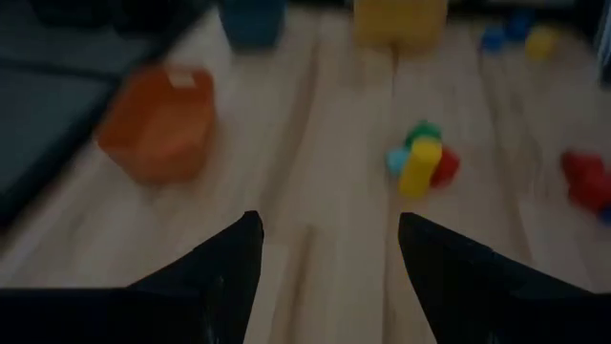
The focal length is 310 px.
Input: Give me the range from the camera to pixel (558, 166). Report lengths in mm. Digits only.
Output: 362
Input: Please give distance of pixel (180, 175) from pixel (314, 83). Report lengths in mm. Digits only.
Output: 241
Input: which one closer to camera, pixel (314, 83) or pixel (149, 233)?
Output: pixel (149, 233)
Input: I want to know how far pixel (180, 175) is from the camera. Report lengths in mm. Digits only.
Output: 344
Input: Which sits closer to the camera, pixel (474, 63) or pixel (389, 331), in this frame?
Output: pixel (389, 331)
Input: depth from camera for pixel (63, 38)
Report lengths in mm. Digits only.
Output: 2171
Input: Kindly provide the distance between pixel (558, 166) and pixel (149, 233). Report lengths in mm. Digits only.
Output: 464
